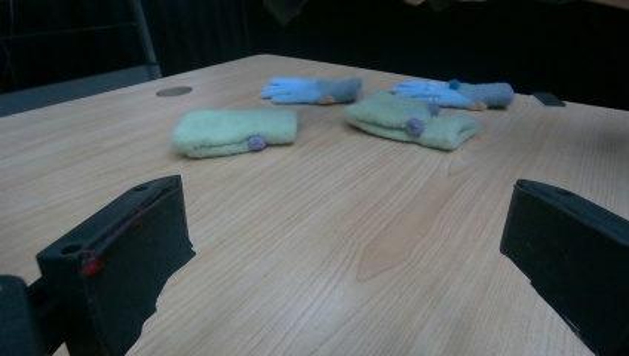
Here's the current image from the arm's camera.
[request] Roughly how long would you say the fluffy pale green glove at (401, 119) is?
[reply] 0.115 m.
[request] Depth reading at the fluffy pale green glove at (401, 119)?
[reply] 0.293 m.
